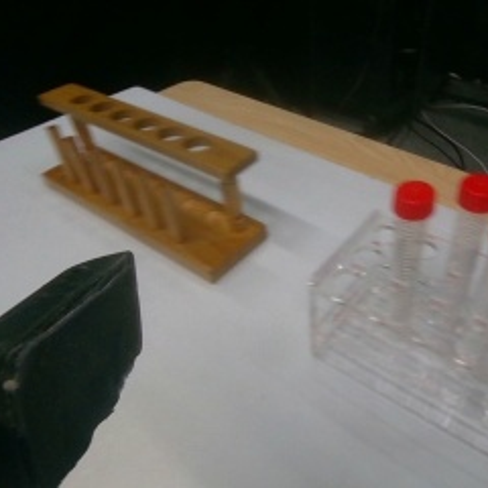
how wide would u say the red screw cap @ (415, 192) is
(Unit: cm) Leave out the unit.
1.8
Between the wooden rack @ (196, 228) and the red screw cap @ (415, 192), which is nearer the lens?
red screw cap
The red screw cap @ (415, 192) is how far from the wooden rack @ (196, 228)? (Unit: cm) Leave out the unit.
21.6
